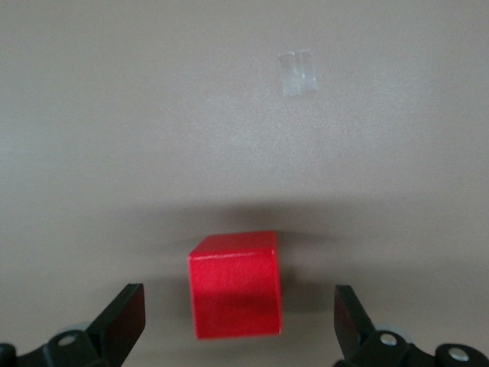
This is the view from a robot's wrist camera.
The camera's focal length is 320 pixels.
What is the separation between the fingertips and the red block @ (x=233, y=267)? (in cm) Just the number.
1.3
